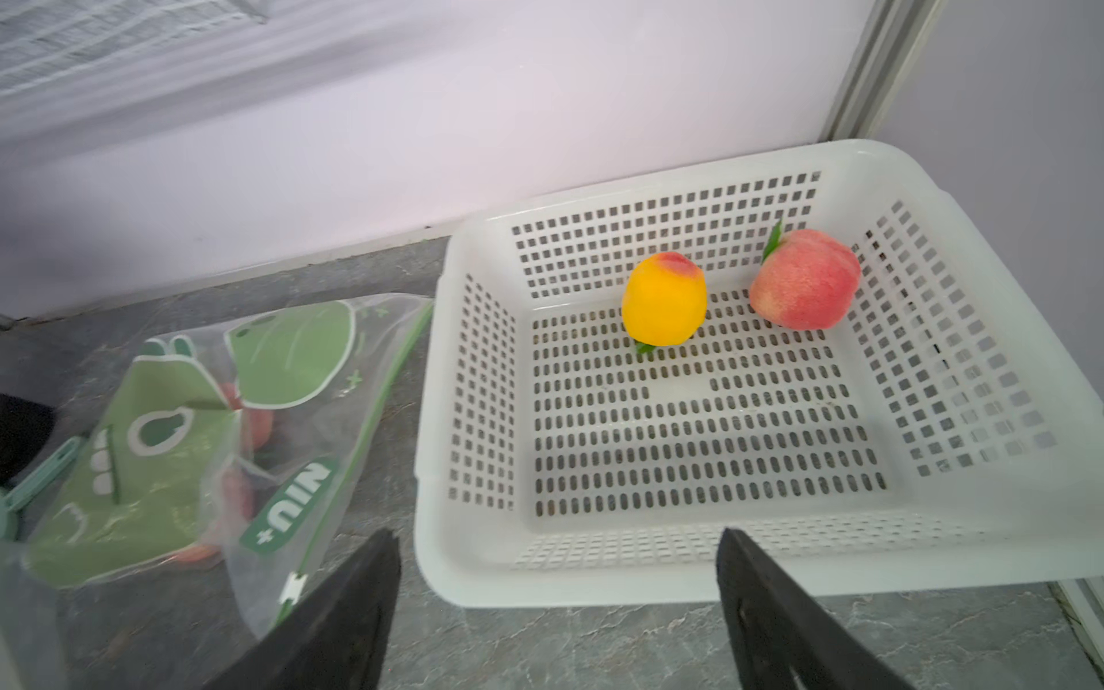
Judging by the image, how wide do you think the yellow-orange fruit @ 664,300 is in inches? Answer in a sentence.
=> The width of the yellow-orange fruit @ 664,300 is 2.5 inches.
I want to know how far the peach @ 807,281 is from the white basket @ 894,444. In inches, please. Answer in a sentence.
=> The peach @ 807,281 and the white basket @ 894,444 are 5.0 inches apart.
